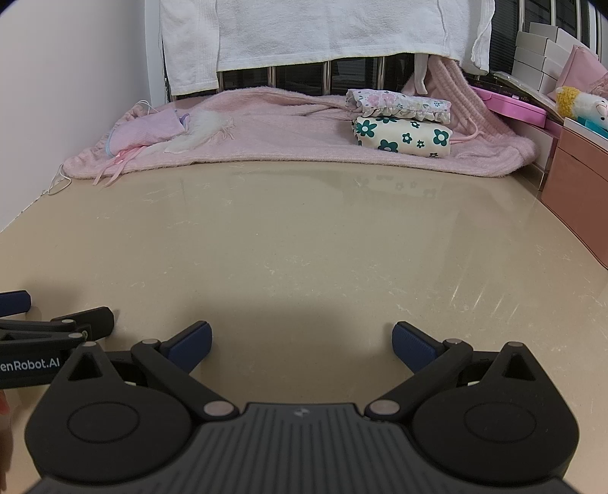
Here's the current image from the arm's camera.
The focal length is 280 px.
is point (x=64, y=279) behind point (x=131, y=125) depth-wise
Return a boolean.

False

Please give distance of point (x=475, y=123) from point (x=64, y=279). In m, please. Tell me briefly.

The Euclidean distance from point (x=475, y=123) to point (x=64, y=279) measures 0.690 m.

Between point (x=241, y=287) and point (x=425, y=41), what's the distance? In m, please. Tell me briefly.

Point (x=241, y=287) and point (x=425, y=41) sit about 0.578 m from each other.

